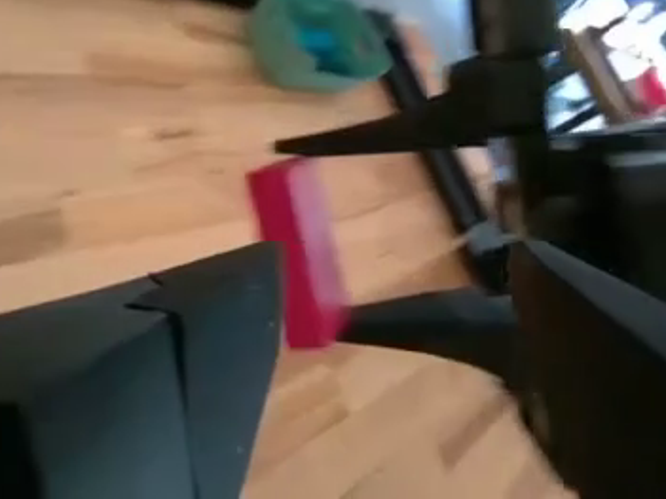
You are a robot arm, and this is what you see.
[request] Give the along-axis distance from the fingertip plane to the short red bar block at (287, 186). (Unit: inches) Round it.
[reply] 4 inches
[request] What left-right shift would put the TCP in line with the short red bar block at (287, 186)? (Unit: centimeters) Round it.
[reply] left by 3 centimeters
